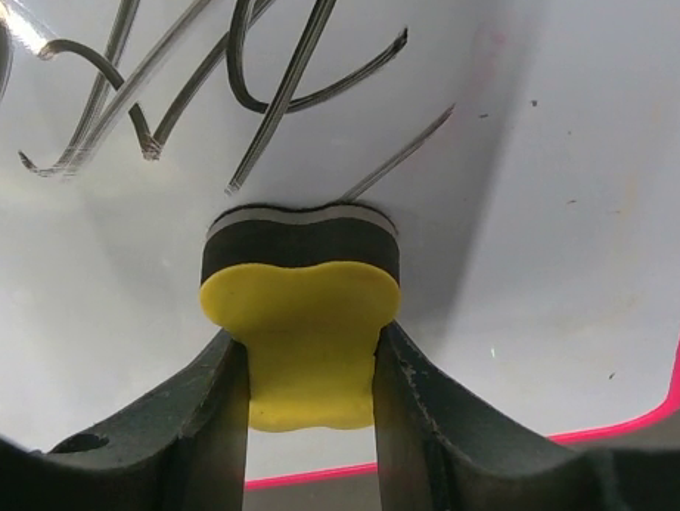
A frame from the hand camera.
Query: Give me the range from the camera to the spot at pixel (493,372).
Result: About 17.2 cm
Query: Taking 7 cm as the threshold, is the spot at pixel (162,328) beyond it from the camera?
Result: Yes
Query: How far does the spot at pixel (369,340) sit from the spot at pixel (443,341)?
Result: About 3.5 cm
